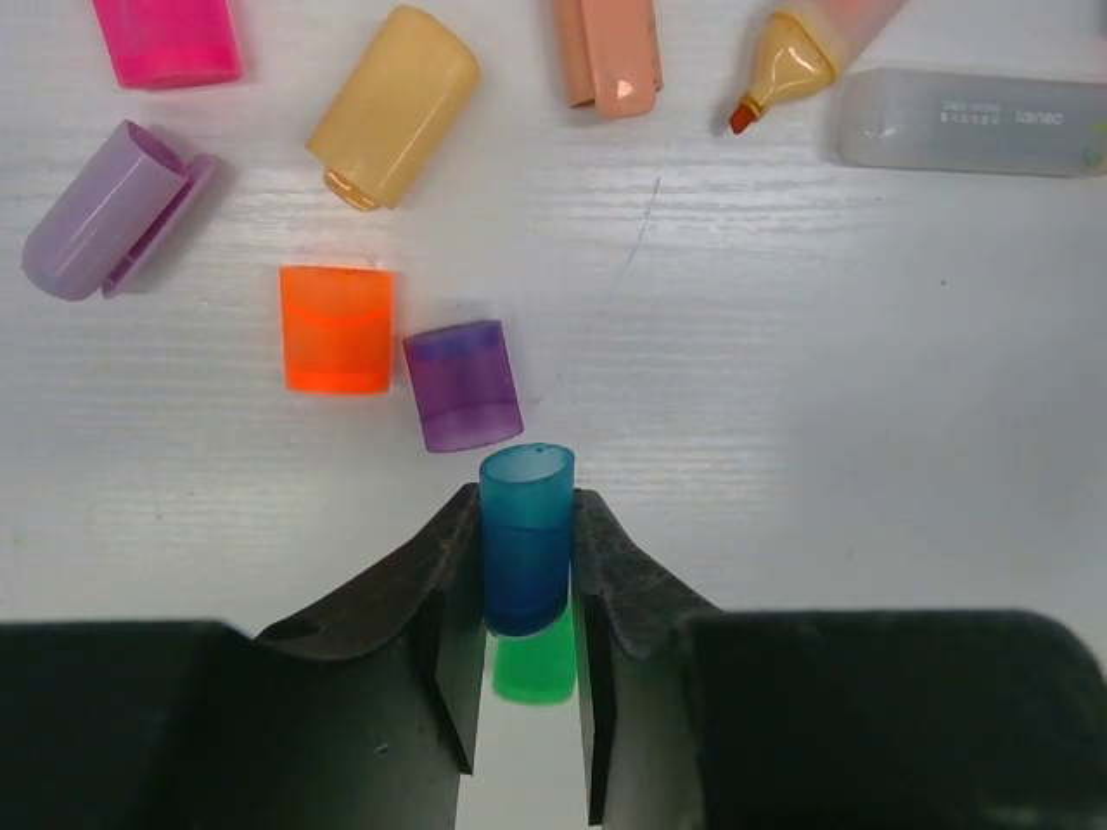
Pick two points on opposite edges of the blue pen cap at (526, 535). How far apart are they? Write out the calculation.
Actual size ≈ 3.8 cm
Opposite edges: (526, 445), (526, 635)
Size in pixels = 635 - 445 = 190 px
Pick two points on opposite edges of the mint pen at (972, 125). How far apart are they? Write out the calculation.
Actual size ≈ 2.4 cm
Opposite edges: (970, 172), (975, 75)
Size in pixels = sqrt((975 - 970)^2 + (172 - 75)^2) = 97 px
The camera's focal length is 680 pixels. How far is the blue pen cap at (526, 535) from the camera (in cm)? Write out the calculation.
Distance from the camera = focal length * actual size / size in pixels = 680 * 3.8 / 190 = 13.6 cm
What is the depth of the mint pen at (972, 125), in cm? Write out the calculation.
Distance from the camera = focal length * actual size / size in pixels = 680 * 2.4 / 97 = 16.8 cm
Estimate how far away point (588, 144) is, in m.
0.17
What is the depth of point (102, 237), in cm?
14.5
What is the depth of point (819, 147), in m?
0.18
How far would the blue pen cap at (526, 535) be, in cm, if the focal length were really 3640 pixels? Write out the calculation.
Distance from the camera = focal length * actual size / size in pixels = 3640 * 3.8 / 190 = 72.8 cm
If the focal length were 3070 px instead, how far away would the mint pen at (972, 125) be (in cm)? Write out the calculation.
Distance from the camera = focal length * actual size / size in pixels = 3070 * 2.4 / 97 = 76.0 cm
